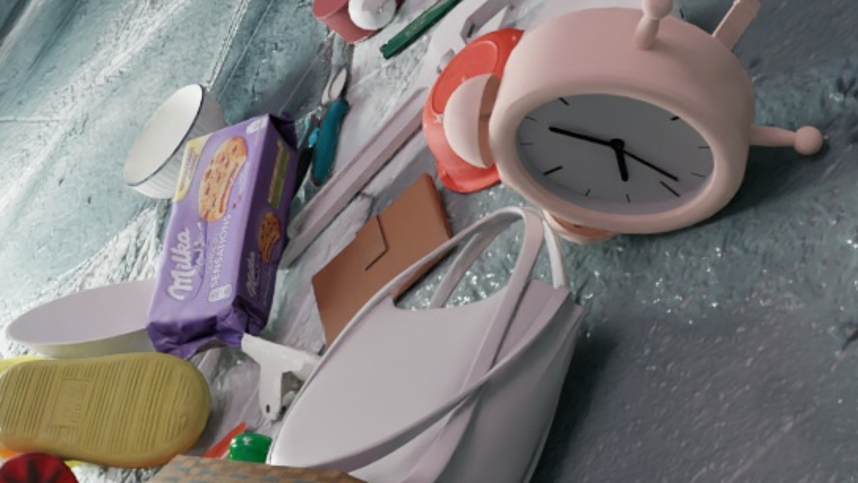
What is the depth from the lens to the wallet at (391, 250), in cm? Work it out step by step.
Opposite edges: (317, 308), (442, 197)
Physical span across the view ~ 11.7 cm
Span in the image = sqrt((442 - 317)**2 + (308 - 197)**2) = 167 px
Focal length ~ 1450 px
Depth = focal length * physical span / span in the image = 1450 * 11.7 / 167 = 101.6 cm
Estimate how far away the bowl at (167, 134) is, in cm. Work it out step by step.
Opposite edges: (209, 89), (136, 192)
Physical span across the view ~ 11.9 cm
Span in the image = sqrt((209 - 136)**2 + (192 - 89)**2) = 126 px
Depth = focal length * physical span / span in the image = 1450 * 11.9 / 126 = 136.9 cm
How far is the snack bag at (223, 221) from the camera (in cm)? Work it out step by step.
Opposite edges: (250, 117), (202, 348)
Physical span across the view ~ 18.5 cm
Span in the image = sqrt((250 - 202)**2 + (348 - 117)**2) = 236 px
Depth = focal length * physical span / span in the image = 1450 * 18.5 / 236 = 113.7 cm
